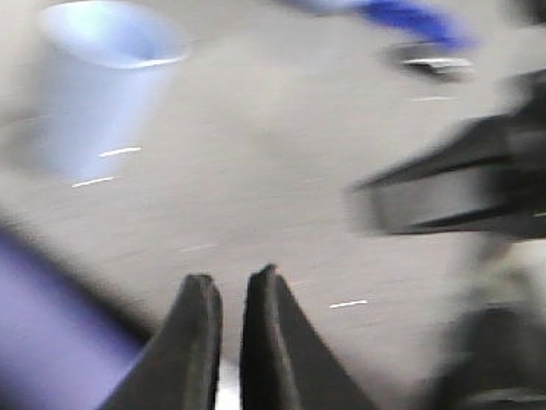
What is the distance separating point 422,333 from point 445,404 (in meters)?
0.068

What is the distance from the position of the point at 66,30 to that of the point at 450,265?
1.204ft

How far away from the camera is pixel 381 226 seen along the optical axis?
32.8 cm

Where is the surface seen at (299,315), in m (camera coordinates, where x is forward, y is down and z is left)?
(0.101, 0.015, -0.004)

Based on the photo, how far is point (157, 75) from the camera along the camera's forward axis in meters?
0.466

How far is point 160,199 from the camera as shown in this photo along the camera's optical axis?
52.7 cm

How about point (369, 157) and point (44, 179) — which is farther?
point (369, 157)

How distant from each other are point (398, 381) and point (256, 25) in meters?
0.520

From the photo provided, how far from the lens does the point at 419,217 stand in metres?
0.327

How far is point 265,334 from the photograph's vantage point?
0.094 m

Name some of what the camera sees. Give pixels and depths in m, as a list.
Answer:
- pale blue cup (97, 79): 0.453 m

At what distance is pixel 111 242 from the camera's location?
1.553ft

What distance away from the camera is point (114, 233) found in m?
0.481

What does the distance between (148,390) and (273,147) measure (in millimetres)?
583

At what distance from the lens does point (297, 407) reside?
3.12 inches

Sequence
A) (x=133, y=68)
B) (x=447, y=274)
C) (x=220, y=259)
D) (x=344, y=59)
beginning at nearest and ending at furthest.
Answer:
(x=133, y=68)
(x=220, y=259)
(x=447, y=274)
(x=344, y=59)

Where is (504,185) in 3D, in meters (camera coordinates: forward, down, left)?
(0.327, -0.009, -0.102)

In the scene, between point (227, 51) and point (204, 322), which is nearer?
point (204, 322)
